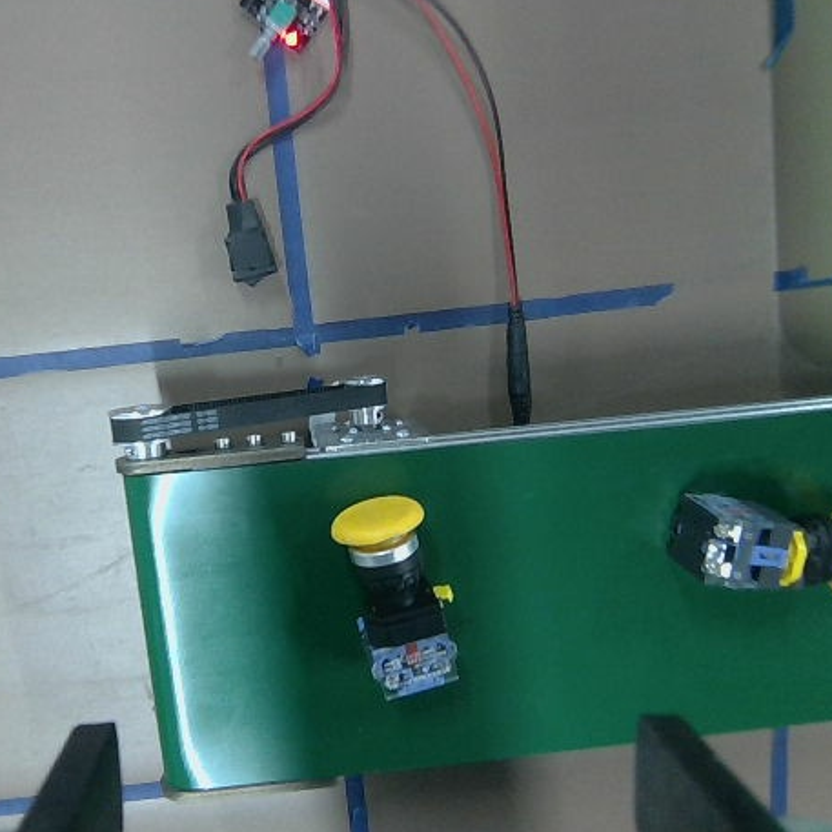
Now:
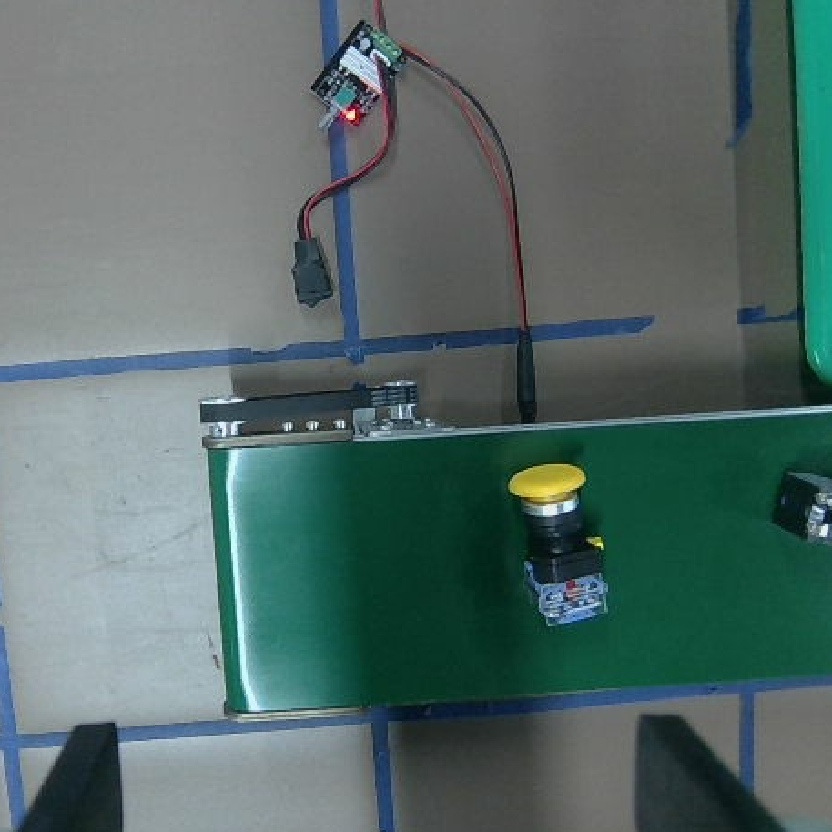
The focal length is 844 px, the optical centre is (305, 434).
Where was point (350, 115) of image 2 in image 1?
[291, 39]
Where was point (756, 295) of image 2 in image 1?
[796, 254]
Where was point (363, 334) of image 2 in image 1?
[317, 317]
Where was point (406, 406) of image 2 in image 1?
[373, 409]
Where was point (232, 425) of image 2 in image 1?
[151, 444]
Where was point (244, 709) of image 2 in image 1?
[187, 786]
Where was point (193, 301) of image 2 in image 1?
[104, 283]
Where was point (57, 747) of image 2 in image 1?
out of view
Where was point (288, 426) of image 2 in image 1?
[223, 443]
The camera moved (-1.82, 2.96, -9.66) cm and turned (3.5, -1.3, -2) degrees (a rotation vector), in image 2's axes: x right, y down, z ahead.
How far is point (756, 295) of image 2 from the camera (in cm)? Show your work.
In image 1: (796, 254)
Lens distortion: small
With the camera's turn undone = (796, 254) rotated by (-3.5, 1.3, 2) degrees = (822, 323)
Parallax in x = 822 - 756 = 66 px
Pixels from centre = 822 - 305 = 517 px
Depth = (focal length * move right - pixels from centre * move ahead) / parallax = (844 * (-1.82) - 517 * (-9.66)) / 66 = (-1536.08 - (-4994.22)) / 66 = 3458.14 / 66 = 52.4 cm
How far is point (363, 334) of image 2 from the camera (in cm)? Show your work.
In image 1: (317, 317)
Lens distortion: small
With the camera's turn undone = (317, 317) rotated by (-3.5, 1.3, 2) degrees = (339, 370)
Parallax in y = 370 - 334 = 36 px
Pixels from centre = 370 - 434 = -64 px
Depth = (focal length * move down - pixels from centre * move ahead) / parallax = (844 * 2.96 - (-64) * (-9.66)) / 36 = (2498.24 - 618.24) / 36 = 1880 / 36 = 52.2 cm
